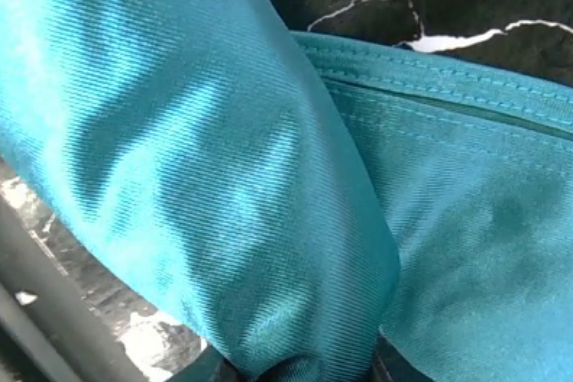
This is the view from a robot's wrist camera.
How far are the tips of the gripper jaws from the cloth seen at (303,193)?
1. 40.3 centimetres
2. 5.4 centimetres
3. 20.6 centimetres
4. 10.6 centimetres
2
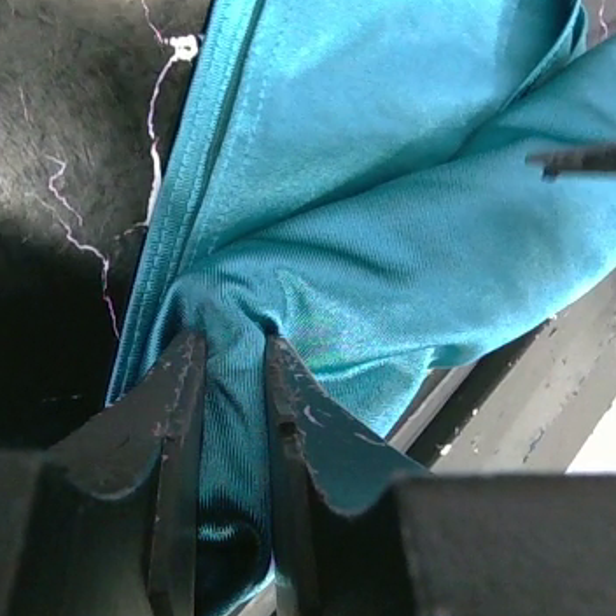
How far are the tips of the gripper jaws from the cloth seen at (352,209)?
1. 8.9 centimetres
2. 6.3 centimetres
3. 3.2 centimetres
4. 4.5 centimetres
4
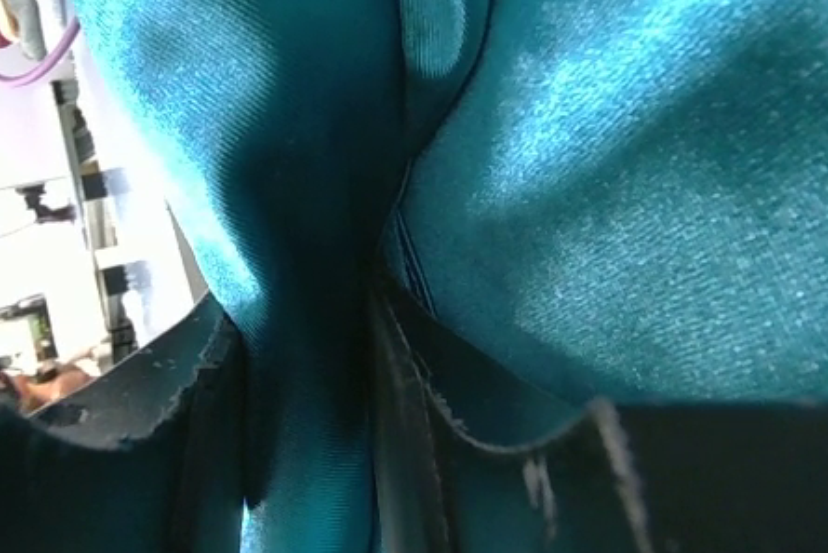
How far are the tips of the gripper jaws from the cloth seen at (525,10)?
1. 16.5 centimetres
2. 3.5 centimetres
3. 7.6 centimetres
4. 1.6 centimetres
3
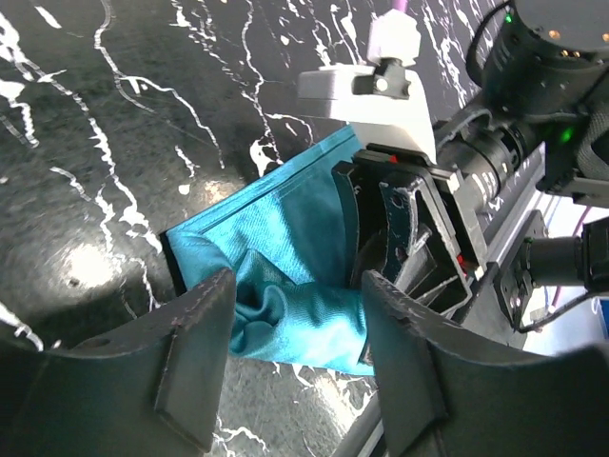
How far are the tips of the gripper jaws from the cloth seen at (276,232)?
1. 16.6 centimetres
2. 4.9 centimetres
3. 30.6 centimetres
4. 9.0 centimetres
4
